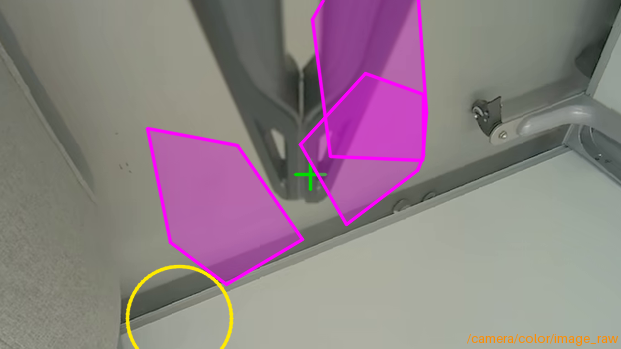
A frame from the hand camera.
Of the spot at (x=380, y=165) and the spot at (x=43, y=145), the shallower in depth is the spot at (x=43, y=145).
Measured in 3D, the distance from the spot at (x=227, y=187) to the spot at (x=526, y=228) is fifty-three centimetres.
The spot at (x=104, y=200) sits sixty-two centimetres from the camera.
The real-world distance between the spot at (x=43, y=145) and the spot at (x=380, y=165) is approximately fifty-seven centimetres.
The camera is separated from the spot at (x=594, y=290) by sixty-nine centimetres.
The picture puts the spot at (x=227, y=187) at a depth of seventy centimetres.
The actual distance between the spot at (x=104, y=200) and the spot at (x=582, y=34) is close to eighty-seven centimetres.
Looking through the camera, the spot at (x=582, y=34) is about eighty-five centimetres away.
